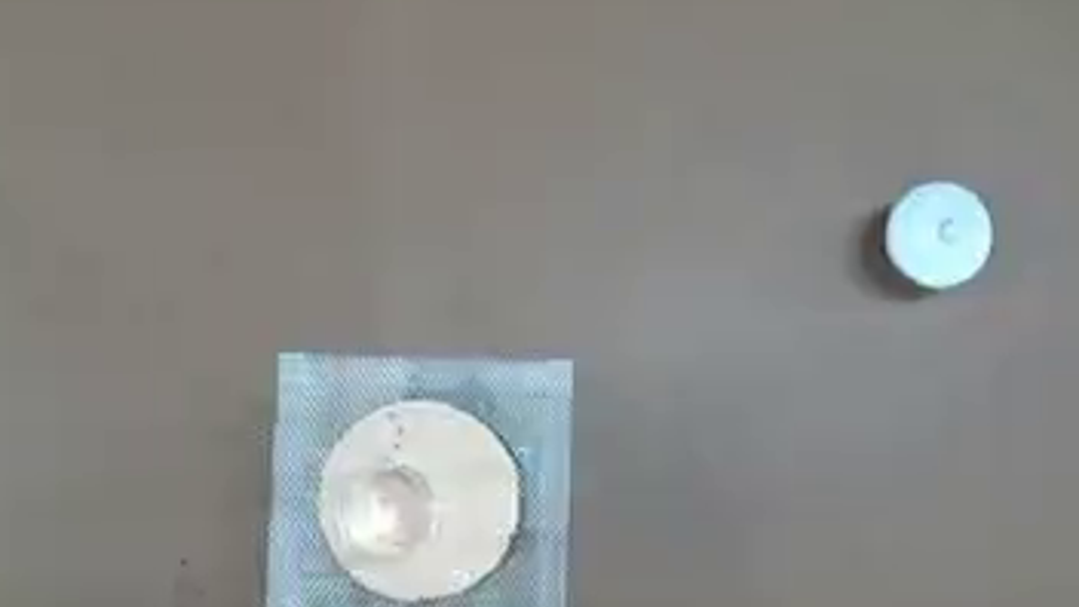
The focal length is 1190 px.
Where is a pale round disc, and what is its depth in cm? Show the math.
Pixel: (418, 485)
Edges: (320, 501), (519, 501)
Span in pixels = 519 - 320 = 199 px
Actual span: about 8.2 cm
Distance = focal length * actual span / span in pixels = 1190 * 8.2 / 199 = 49.0 cm
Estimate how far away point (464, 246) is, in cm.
62.2
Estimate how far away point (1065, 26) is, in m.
0.612
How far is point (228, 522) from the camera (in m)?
0.624
